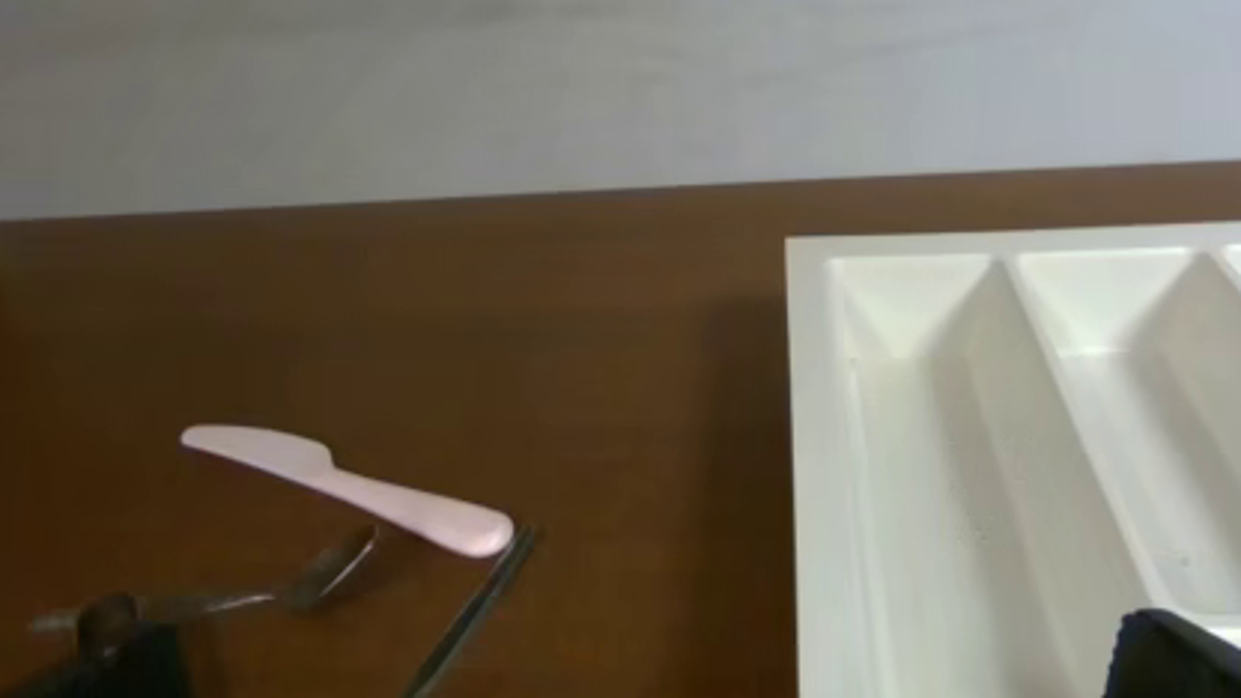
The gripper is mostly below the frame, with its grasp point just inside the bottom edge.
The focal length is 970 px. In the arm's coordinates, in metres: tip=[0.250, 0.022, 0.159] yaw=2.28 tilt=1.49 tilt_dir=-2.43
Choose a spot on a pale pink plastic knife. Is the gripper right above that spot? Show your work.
Pale pink plastic knife: pixel (457, 526)
Going straight down, the gripper lands: below the picture
Gap right in the picture: about -0.087 m
Gap up in the picture: about 0.208 m
Picture right, in the arm's axes = (cos(yaw), sin(yaw)) = (cos(2.28), sin(2.28)) = (-0.651, 0.759)
Picture up, in the arm's axes = (-sin(yaw), cos(yaw)) = (-0.759, -0.651)
Move = gap right * picture right + gap up * picture up = -0.087 * (-0.651, 0.759) + 0.208 * (-0.759, -0.651) = (-0.101, -0.201) m
Goal = tip + move = (0.250, 0.022) + (-0.101, -0.201) = (0.149, -0.179) m
Distance to move = sqrt((-0.101)^2 + (-0.201)^2) = 0.225 m
Lined up (within 0.02 m)? 0.225 >= 0.02, so no
